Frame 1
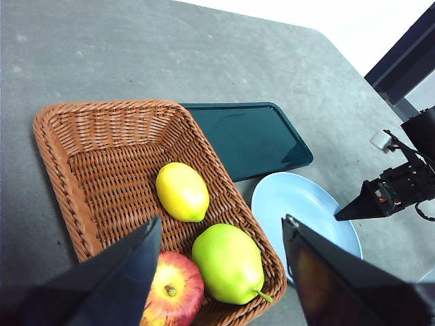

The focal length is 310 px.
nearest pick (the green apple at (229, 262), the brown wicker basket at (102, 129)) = the green apple
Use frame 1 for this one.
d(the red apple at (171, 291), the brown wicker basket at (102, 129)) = 22.5 cm
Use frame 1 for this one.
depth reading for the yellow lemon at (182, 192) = 34.9 cm
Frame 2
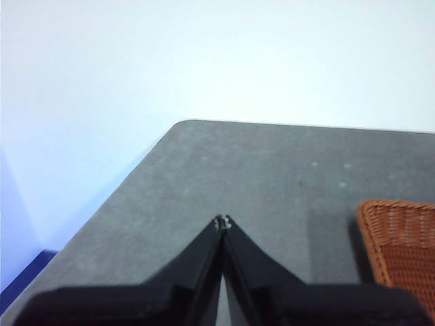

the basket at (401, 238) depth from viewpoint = 43.4 cm
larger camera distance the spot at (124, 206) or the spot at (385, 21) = the spot at (385, 21)
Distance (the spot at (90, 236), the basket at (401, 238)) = 45.9 cm
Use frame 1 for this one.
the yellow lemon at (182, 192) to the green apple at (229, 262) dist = 9.5 cm
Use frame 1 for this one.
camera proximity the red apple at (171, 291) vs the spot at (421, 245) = the red apple at (171, 291)
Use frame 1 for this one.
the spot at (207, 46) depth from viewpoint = 70.3 cm
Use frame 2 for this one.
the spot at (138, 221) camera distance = 50.9 cm
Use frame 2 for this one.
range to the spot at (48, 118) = 91.9 cm
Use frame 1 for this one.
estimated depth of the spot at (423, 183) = 41.9 cm
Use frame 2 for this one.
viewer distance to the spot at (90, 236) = 48.2 cm
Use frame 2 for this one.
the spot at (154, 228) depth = 49.3 cm
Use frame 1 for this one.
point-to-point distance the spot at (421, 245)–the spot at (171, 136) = 53.4 cm
